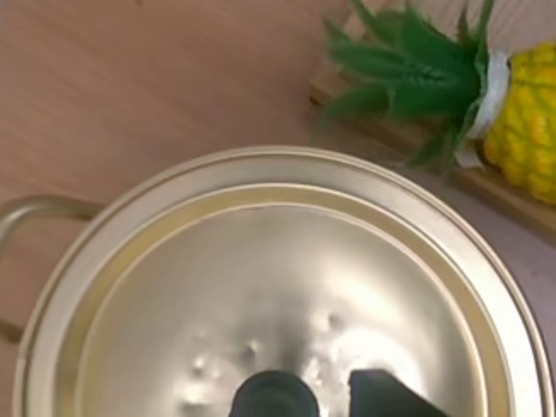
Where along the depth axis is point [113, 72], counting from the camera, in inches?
The depth is 11.6 inches.

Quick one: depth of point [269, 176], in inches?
The camera is 8.5 inches from point [269, 176].

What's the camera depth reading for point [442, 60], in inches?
8.9 inches.

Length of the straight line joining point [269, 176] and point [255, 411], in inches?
Roughly 2.9 inches.

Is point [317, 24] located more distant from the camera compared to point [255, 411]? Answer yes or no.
yes

